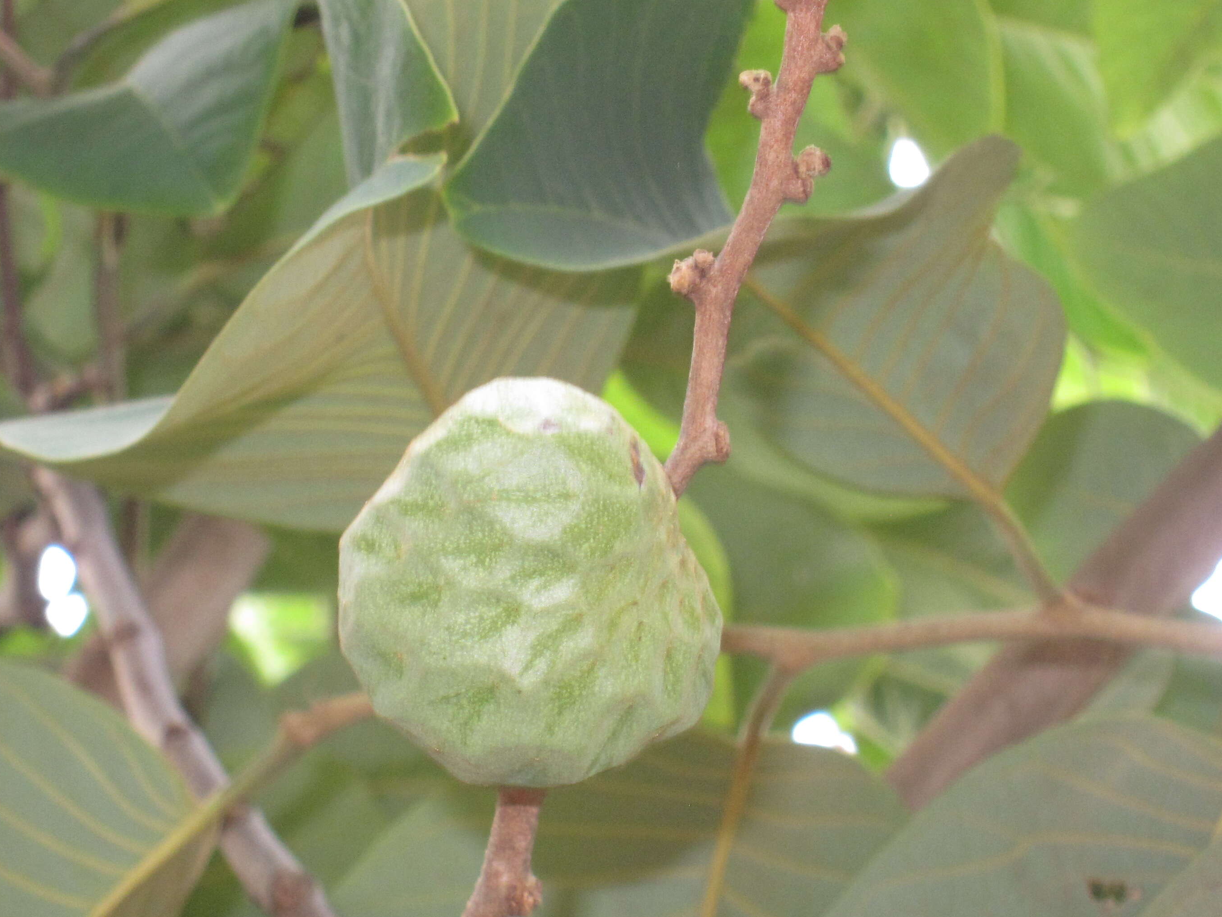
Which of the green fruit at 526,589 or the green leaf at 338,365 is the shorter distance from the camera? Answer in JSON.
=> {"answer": "green fruit"}
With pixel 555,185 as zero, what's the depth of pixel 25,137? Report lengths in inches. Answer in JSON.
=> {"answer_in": 2.9}
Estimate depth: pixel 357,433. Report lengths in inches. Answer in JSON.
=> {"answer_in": 18.9}
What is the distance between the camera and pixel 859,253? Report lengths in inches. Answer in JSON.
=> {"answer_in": 18.7}
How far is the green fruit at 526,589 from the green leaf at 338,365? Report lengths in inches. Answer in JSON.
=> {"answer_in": 5.5}
